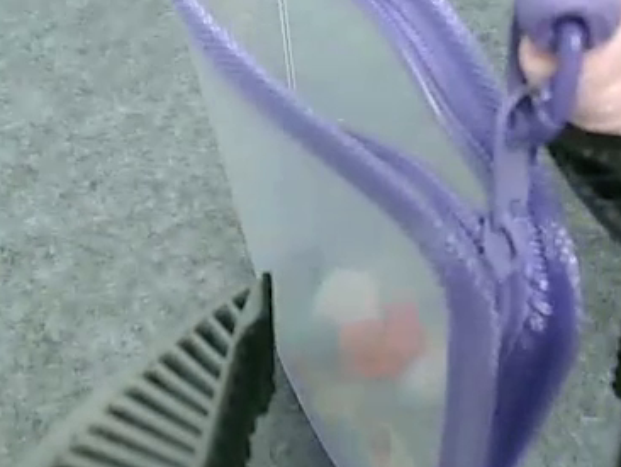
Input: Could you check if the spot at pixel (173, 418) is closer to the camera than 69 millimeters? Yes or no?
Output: No
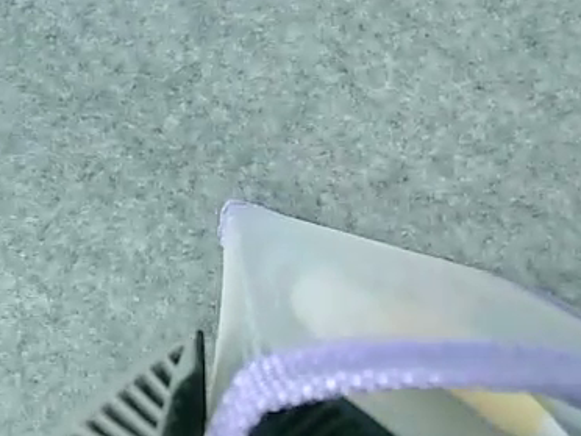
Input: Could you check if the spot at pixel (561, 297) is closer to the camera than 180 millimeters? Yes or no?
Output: No
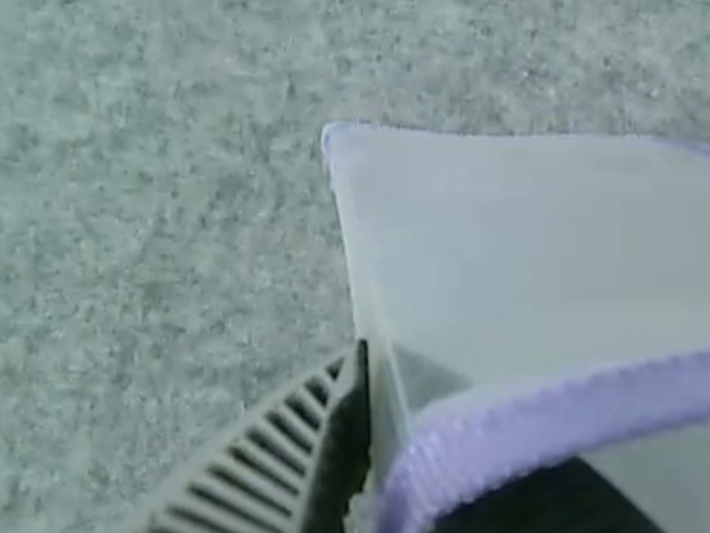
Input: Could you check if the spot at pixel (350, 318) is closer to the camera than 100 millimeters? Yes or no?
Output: No
